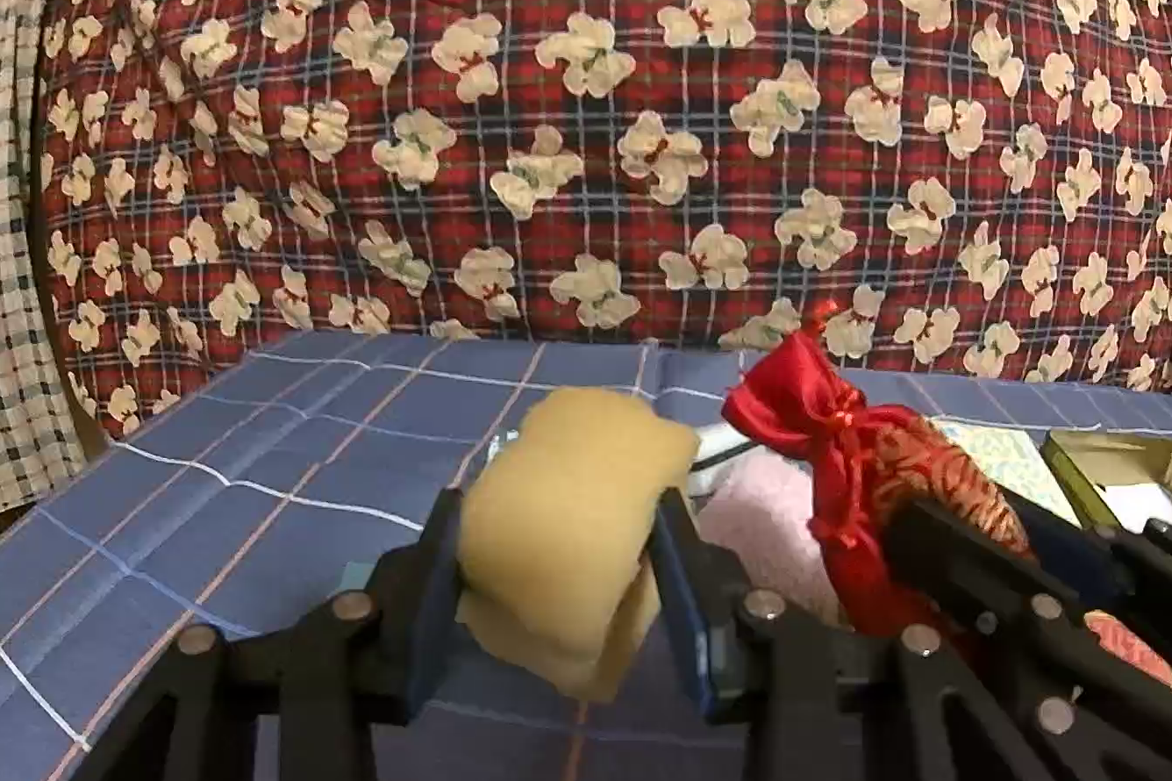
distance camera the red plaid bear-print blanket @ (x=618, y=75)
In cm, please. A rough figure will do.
36 cm
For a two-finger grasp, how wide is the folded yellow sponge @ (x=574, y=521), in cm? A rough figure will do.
4 cm
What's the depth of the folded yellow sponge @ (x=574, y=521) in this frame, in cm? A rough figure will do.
10 cm
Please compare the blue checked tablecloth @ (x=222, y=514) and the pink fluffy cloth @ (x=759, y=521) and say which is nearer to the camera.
the pink fluffy cloth
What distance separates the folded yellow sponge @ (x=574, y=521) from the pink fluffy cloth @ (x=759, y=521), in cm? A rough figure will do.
12 cm
